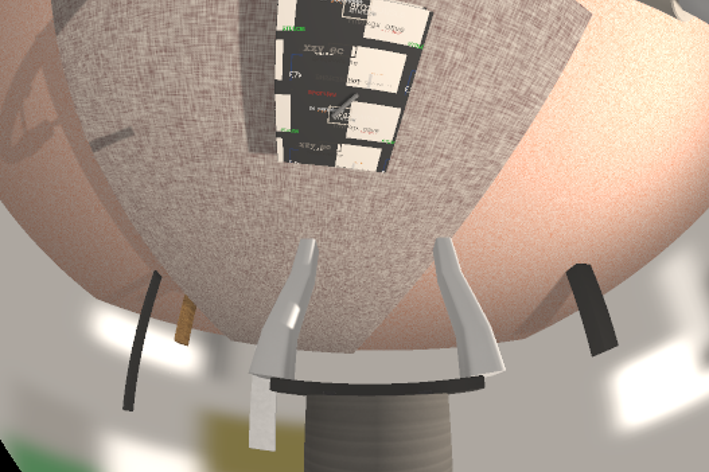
Would a 300 millimeters advance of the TCP along its approach vector fall short of the book? Reply YES or NO.
NO

Does the driver bit lie closer than 73 millimeters to the tips of the claw? Reply YES or NO.
NO

How far ahead of the fingertips, along the approach axis, is point column 238, row 93? In millimetres, please.
212 millimeters

What is the distance between the camera and point column 318, row 10? In millimetres, please.
188 millimeters

Which way should I jog the tool to line it up with the book, left or right?
left

how far left-right is point column 318, row 10 relative to the hand
In millimetres, please.
49 millimeters left

Point column 238, row 93 right of the gripper? Reply YES or NO.
NO

